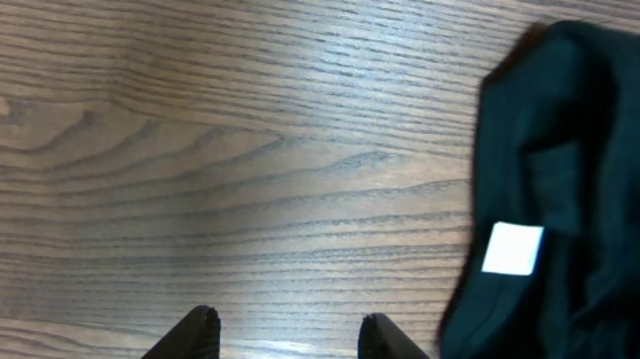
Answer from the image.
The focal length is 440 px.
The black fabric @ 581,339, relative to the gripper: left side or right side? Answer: right
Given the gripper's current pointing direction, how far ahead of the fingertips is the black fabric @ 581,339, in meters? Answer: 0.115
